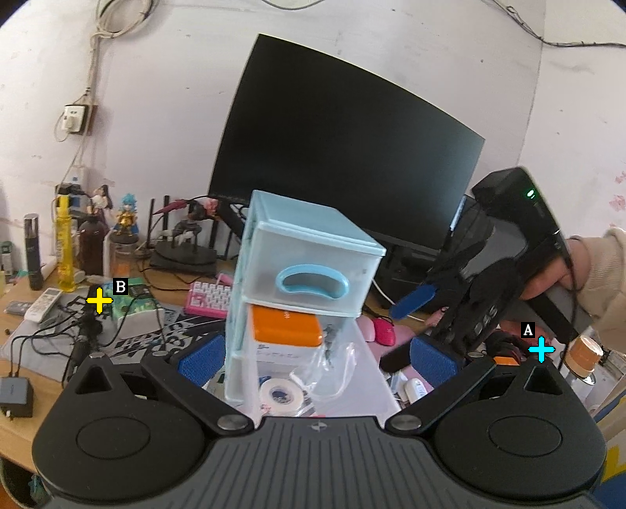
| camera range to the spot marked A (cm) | 77.2 |
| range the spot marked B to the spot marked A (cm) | 128.9 |
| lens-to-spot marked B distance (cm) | 48.7 |
